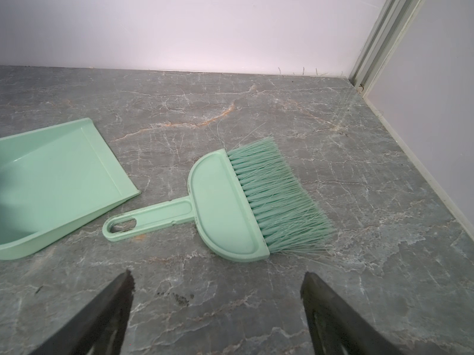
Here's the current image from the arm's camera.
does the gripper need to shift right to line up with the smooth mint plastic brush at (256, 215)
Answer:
yes
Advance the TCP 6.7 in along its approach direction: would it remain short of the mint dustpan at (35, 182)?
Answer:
no
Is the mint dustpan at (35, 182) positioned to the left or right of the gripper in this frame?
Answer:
left
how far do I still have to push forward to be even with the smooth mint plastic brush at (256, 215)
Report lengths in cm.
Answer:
approximately 9.7 cm
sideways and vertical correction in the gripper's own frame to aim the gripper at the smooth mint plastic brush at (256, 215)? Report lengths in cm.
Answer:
right by 4.1 cm, down by 3.8 cm
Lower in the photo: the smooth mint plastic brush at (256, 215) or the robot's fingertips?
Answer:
the robot's fingertips
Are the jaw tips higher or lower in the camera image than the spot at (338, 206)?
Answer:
lower
